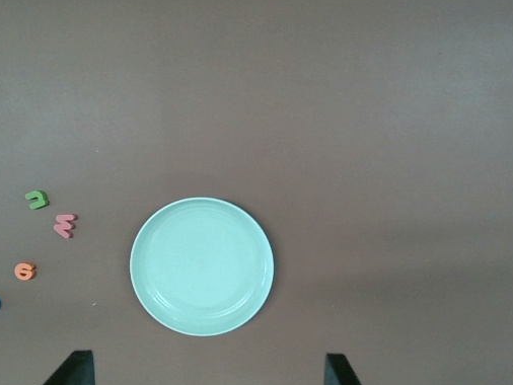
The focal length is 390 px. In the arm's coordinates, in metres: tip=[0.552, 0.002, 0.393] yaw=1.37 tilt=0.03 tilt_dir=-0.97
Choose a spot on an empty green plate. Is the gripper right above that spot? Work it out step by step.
Empty green plate: at (203, 267)
Spot straight below the gripper: (233, 224)
Gap right in the picture ~ -0.044 m
Gap up in the picture ~ -0.063 m
Picture right, in the arm's axes = (cos(yaw), sin(yaw)) = (cos(1.37), sin(1.37)) = (0.199, 0.980)
Picture up, in the arm's axes = (-sin(yaw), cos(yaw)) = (-0.980, 0.199)
Move = gap right * picture right + gap up * picture up = -0.044 * (0.199, 0.980) + (-0.063) * (-0.980, 0.199) = (0.053, -0.056) m
Target = tip + move = (0.552, 0.002) + (0.053, -0.056) = (0.605, -0.054) m
Distance to move = sqrt(0.053**2 + (-0.056)**2) = 0.077 m
Lined up (within 0.02 m)? 0.077 >= 0.02, so no
